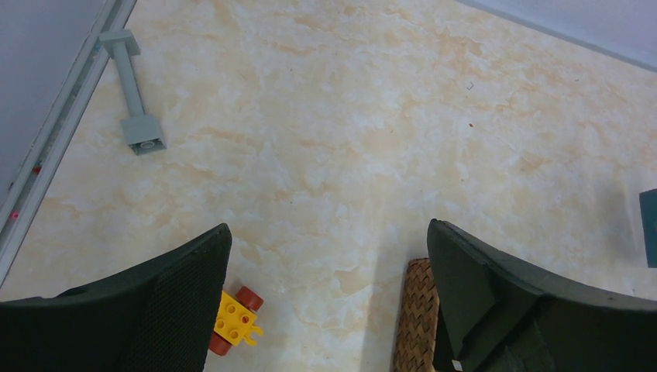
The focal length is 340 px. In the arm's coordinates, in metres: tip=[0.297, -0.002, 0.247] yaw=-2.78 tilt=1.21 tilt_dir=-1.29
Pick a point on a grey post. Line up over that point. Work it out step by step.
Grey post: pixel (142, 131)
Where the gripper would land: (286, 272)
Offset right in the picture ≈ -0.156 m
Offset up in the picture ≈ 0.133 m
Picture right, in the arm's axes = (cos(yaw), sin(yaw)) = (cos(-2.78), sin(-2.78)) = (-0.935, -0.354)
Picture up, in the arm's axes = (-sin(yaw), cos(yaw)) = (0.354, -0.935)
Move = offset right · picture right + offset up · picture up = -0.156 · (-0.935, -0.354) + 0.133 · (0.354, -0.935) = (0.193, -0.069) m
Target = tip + move = (0.297, -0.002) + (0.193, -0.069) = (0.490, -0.071) m
Length of the move = √(0.193² + (-0.069)²) = 0.205 m
Lined up already (within 0.02 m)? 0.205 ≥ 0.02, so no
